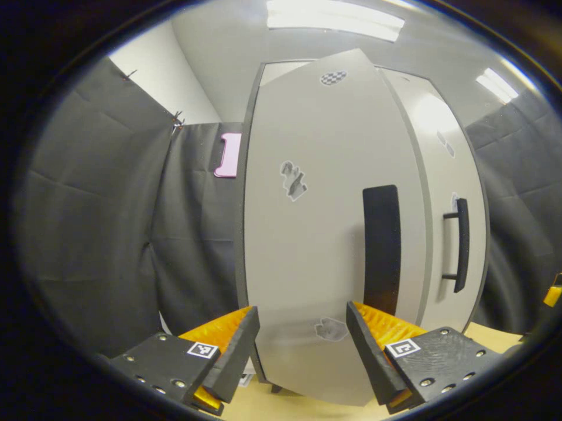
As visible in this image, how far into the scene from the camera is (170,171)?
3.360 feet

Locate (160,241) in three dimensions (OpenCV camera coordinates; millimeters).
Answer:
(-722, 205, 940)

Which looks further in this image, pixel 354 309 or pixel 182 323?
pixel 182 323

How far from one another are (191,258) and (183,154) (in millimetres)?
735

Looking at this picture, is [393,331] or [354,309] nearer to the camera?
[393,331]

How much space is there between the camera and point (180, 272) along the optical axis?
0.928m

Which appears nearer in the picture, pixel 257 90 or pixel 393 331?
pixel 393 331

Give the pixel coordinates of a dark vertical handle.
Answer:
(381, 248)

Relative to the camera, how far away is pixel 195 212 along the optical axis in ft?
3.276

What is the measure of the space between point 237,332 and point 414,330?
117 mm

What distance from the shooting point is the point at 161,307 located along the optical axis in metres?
0.869

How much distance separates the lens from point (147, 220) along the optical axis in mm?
919

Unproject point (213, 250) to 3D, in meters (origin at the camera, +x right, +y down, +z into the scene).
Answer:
(-0.374, 0.246, 0.962)

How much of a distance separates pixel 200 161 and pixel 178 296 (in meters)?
0.949

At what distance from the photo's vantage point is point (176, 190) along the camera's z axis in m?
1.010

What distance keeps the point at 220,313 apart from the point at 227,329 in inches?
41.30

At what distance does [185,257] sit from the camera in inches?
37.14

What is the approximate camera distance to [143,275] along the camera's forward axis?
81.5cm
